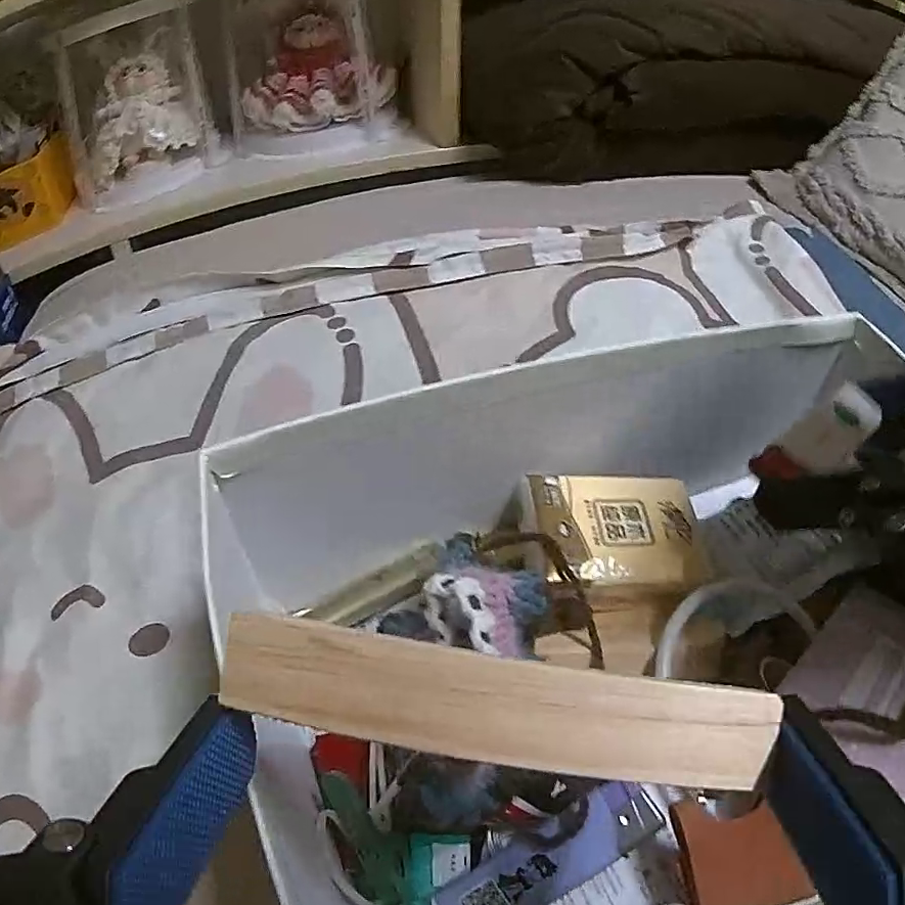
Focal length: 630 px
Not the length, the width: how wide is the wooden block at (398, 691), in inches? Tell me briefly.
The physical width of the wooden block at (398, 691) comes out to 0.7 in.
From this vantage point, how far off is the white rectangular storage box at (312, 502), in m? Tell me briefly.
The white rectangular storage box at (312, 502) sits 0.221 m from the camera.
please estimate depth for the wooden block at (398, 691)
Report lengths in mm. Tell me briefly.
The wooden block at (398, 691) sits 99 mm from the camera.
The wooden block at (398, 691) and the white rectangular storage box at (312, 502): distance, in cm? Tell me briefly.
Straight-line distance, the wooden block at (398, 691) to the white rectangular storage box at (312, 502): 13.7 cm.
